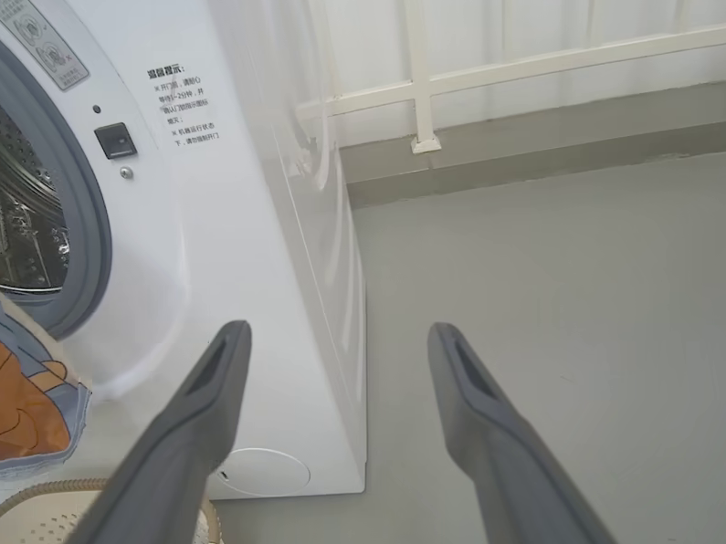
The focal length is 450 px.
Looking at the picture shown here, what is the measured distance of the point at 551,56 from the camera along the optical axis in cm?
94.7

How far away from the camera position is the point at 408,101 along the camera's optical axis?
3.415 feet

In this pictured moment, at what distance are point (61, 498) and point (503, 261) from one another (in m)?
0.726

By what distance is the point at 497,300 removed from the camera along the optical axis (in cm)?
73.8

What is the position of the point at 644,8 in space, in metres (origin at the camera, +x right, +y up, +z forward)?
(0.573, 0.537, 0.920)

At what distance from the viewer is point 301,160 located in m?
0.384

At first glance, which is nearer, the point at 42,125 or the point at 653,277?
the point at 42,125

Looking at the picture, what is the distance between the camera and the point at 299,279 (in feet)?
1.122

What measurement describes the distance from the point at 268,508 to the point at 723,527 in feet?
1.540

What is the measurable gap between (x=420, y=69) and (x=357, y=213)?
330 millimetres

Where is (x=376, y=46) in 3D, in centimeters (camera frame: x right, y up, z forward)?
(3.0, 47.7, 93.4)

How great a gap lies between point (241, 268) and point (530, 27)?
903 millimetres

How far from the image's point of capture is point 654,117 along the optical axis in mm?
982

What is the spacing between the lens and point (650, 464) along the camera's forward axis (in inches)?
19.78

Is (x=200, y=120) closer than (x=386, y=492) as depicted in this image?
Yes

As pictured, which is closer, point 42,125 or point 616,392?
point 42,125

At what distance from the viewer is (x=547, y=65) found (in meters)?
0.952

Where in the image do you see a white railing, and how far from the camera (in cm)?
[415, 44], 91.2 cm
